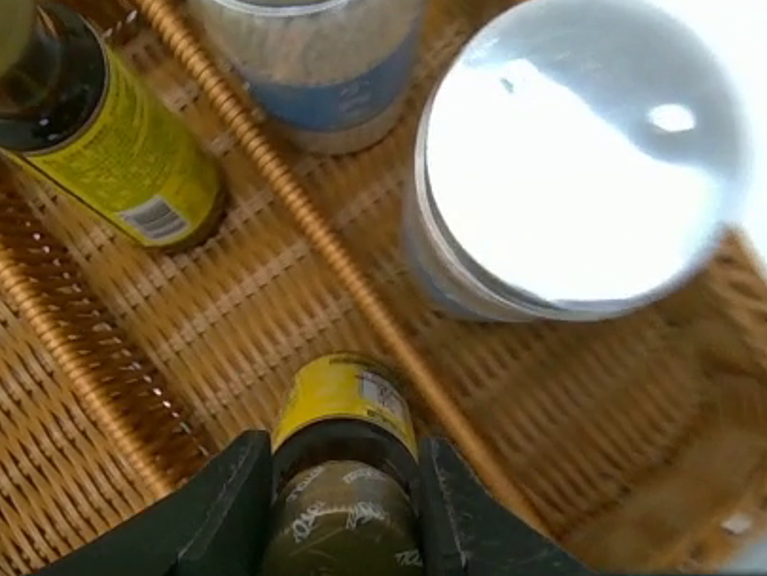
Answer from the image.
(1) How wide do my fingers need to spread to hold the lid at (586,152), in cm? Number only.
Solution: 5.6
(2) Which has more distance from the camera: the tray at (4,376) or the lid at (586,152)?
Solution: tray
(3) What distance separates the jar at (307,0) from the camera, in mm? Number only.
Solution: 137
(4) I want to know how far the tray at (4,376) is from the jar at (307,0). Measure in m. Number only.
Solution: 0.207
